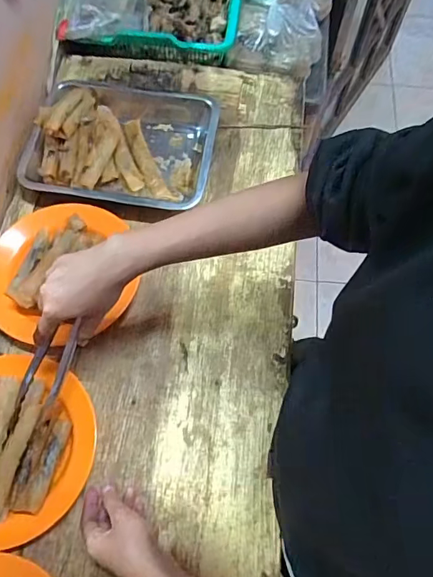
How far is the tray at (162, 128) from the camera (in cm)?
72.6
